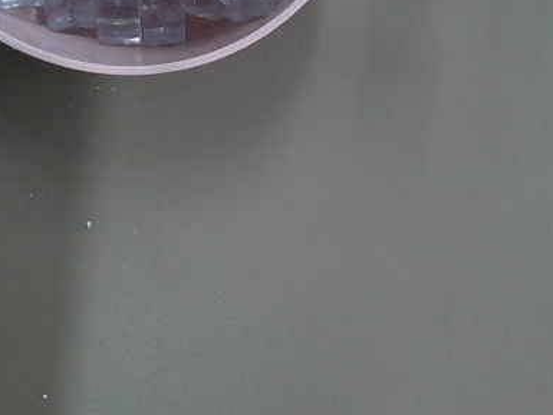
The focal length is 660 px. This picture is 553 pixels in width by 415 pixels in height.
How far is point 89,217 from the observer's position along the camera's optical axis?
35.6 cm

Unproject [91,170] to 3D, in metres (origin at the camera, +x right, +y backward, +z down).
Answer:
(-0.100, -0.352, -0.020)

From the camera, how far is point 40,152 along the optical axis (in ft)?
1.14

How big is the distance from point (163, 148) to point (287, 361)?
0.453 feet

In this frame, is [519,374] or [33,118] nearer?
[33,118]

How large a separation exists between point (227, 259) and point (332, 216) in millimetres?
63

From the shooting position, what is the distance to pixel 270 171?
1.196 feet

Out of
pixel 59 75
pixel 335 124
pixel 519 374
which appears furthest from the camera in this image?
pixel 519 374

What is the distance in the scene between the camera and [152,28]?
29.9 centimetres

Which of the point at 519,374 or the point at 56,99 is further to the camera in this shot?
the point at 519,374

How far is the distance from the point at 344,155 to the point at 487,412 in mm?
171

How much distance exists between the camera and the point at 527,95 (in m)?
0.38

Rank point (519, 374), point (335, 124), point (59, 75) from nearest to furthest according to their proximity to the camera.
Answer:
1. point (59, 75)
2. point (335, 124)
3. point (519, 374)

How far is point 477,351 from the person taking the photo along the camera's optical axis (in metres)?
0.40

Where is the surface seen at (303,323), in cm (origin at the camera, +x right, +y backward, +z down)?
(1.5, -38.0, 6.5)

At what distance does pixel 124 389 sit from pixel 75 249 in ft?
0.27

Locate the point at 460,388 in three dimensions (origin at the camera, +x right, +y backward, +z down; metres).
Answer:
(0.104, -0.397, 0.102)

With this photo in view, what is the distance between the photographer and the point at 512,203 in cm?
38.4

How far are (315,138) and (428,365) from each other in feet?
0.47

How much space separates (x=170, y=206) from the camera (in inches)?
14.20

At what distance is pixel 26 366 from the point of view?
0.36 meters

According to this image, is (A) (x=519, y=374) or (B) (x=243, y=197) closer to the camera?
(B) (x=243, y=197)
